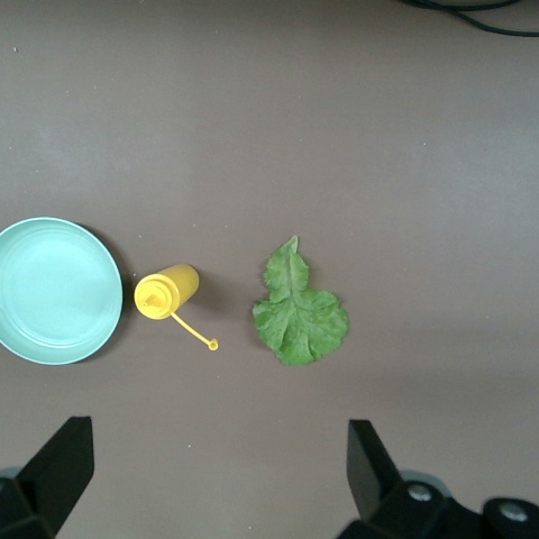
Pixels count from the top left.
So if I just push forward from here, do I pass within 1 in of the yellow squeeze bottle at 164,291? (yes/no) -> no
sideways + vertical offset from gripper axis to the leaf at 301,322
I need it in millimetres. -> right: 79 mm and down: 57 mm
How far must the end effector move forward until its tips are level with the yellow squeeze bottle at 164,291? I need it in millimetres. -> about 278 mm
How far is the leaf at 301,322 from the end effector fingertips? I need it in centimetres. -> about 42.2 cm
